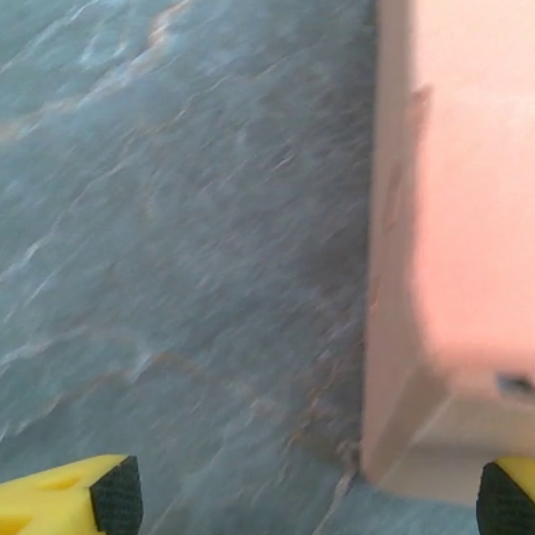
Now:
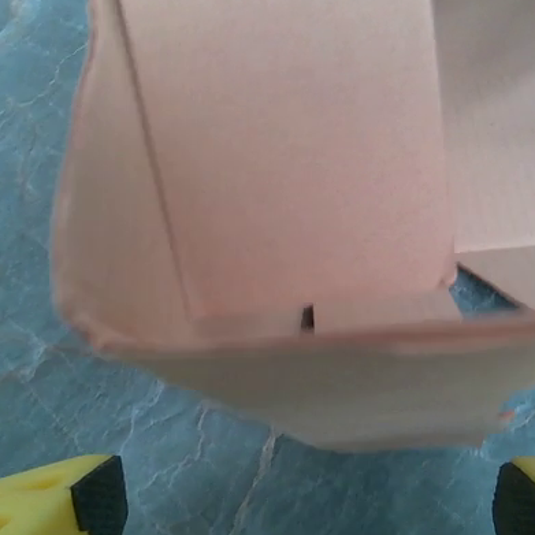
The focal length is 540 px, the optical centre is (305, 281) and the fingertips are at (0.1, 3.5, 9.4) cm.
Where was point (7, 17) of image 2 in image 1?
[145, 45]
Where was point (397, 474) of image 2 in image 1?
[449, 528]
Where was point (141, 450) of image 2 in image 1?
[229, 467]
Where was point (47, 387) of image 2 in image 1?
[149, 392]
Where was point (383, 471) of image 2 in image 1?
[438, 523]
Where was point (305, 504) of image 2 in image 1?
out of view
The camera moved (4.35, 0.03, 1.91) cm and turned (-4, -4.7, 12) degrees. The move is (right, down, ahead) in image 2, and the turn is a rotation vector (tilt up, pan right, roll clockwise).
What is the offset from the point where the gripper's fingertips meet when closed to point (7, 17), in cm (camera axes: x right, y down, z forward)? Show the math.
Same point in image 1: (145, 45)
Lens distortion: small
Without the rotation = (145, 45) rotated by (4, 4.7, -12) degrees = (138, 40)
Parallax in x = 138 − 7 = 131 px
Pixels from centre = 138 − 305 = -167 px
Depth = (focal length × move right − pixels from centre × move ahead) / parallax = (540 × 4.35 − (-167) × 1.91) / 131 = (2349 − (-318.97)) / 131 = 2667.97 / 131 = 20.4 cm
Right of the camera ≈ -11.4 cm
Down from the camera ≈ -10.1 cm
From the fingertips = (right, down, depth) − fingertips = (-11.4, -10.1, 20.4) − (0.1, 3.5, 9.4) = (-11.5, -13.6, 11.0) cm
Is that point where the fingertips would close? no
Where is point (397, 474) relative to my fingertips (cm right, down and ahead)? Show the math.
Same point in image 1: (449, 528)
Lens distortion: small
Without the rotation = (449, 528) rotated by (4, 4.7, -12) degrees = (538, 451)
Parallax in x = 538 − 397 = 141 px
Pixels from centre = 538 − 305 = 233 px
Depth = (focal length × move right − pixels from centre × move ahead) / parallax = (540 × 4.35 − 233 × 1.91) / 141 = (2349 − 445.03) / 141 = 1903.97 / 141 = 13.5 cm
Right of the camera = (x − centre x) × depth / focal length = (397 − 305) × 13.5 / 540 = 2.3 cm
Down from the camera = (y − centre y) × depth / focal length = (474 − 281) × 13.5 / 540 = 4.8 cm
From the fingertips = (right, down, depth) − fingertips = (2.3, 4.8, 13.5) − (0.1, 3.5, 9.4) = (2.2, 1.3, 4.1) cm
Is that point where the fingertips would close? no
